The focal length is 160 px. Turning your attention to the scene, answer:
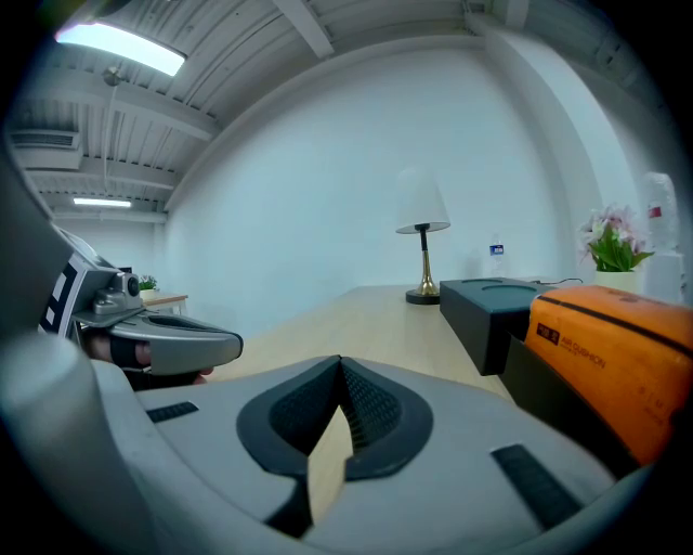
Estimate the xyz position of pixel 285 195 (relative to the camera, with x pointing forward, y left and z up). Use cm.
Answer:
(98.0, 40.7, 53.3)

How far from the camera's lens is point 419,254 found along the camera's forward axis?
76.4cm

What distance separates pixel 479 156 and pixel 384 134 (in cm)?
52.2

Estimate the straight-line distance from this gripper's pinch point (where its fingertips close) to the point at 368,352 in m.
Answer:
0.121

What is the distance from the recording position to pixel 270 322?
3.600 ft

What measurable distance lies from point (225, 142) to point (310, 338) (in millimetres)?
2070

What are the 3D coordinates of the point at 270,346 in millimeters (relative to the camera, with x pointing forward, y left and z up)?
(247, 129, -117)

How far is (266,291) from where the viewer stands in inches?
42.72

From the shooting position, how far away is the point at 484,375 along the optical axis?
0.119 metres

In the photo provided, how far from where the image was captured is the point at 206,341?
0.098 meters

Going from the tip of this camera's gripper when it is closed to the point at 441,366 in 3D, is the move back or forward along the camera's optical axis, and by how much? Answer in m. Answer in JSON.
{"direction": "forward", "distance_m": 0.047}

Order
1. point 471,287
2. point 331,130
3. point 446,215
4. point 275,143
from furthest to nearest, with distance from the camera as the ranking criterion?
point 275,143
point 331,130
point 446,215
point 471,287

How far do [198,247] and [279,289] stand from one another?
4.062ft

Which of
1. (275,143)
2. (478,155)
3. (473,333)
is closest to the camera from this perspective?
(473,333)

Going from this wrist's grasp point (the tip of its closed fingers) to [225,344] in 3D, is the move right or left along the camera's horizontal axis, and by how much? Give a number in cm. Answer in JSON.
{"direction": "left", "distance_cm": 9.5}

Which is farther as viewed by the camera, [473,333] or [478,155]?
[478,155]

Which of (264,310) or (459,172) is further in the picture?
(264,310)

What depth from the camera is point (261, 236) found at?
1062mm

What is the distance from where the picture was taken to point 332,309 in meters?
0.463

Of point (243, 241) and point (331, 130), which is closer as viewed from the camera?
point (331, 130)

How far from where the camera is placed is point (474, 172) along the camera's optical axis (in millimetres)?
609

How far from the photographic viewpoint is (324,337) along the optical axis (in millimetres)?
274

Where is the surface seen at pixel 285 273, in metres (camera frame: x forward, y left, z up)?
(1.026, 0.401, 0.017)

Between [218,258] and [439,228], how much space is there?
64.15 inches

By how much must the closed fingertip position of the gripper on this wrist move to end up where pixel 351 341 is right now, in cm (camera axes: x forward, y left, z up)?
(14.1, -1.4, -5.1)

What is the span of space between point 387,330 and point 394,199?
718 mm

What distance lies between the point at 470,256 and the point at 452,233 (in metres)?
0.141
